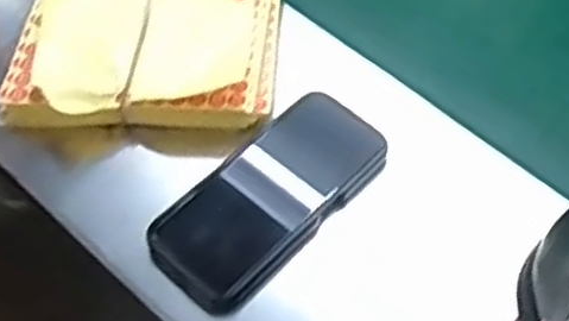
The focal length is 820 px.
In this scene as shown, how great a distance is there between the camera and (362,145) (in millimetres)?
582

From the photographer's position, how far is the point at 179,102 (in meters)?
0.596

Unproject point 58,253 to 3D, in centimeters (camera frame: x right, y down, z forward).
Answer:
(-27.4, 11.4, 108.4)

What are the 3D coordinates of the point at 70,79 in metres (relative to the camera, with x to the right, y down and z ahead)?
(-0.150, -0.059, 0.613)

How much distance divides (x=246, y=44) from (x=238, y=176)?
0.361ft

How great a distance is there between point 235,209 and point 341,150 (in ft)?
0.282

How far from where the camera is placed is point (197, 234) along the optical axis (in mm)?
552

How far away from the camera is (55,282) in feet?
3.537

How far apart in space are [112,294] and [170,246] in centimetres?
71.3

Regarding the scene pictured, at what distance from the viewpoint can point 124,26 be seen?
635 millimetres

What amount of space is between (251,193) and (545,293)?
0.239 metres

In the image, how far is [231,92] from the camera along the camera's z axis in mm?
593

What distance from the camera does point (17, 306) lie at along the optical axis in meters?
1.040

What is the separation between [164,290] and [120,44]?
190 millimetres

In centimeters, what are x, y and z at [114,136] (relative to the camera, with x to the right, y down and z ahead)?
(-12.3, -1.9, 63.4)

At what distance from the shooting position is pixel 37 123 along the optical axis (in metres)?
0.620

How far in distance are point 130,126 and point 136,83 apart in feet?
0.103

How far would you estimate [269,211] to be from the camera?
0.550m
